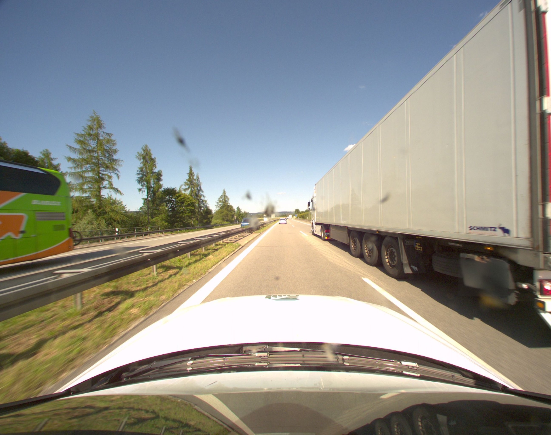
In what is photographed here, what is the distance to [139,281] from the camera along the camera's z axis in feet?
15.8

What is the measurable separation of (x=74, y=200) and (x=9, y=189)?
2220 mm

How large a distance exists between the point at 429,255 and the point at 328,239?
7.96m

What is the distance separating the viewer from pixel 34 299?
253 cm

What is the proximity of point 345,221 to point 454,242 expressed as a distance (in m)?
4.94

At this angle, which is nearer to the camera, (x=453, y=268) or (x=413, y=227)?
(x=453, y=268)

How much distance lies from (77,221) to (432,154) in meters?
13.5

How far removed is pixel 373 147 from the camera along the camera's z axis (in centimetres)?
579

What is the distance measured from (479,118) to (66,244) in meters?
13.8

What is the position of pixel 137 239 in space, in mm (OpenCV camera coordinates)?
(-14804, 2381, 21547)

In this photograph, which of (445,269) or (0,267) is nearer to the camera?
(445,269)

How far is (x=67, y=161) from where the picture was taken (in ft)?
75.5

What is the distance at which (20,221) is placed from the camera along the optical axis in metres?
7.52

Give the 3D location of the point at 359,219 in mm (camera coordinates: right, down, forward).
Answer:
(2652, 93, 6791)

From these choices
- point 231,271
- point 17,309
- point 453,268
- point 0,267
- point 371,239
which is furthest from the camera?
point 0,267

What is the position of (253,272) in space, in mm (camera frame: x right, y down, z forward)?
(-731, 1549, 5782)

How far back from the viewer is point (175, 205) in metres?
33.8

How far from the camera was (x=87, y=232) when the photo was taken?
1007cm

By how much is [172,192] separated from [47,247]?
28527 mm

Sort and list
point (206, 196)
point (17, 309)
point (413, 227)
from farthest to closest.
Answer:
point (206, 196) > point (413, 227) > point (17, 309)

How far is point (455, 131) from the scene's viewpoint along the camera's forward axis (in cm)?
307

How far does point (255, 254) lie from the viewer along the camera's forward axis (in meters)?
8.26

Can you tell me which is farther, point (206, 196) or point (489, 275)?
point (206, 196)
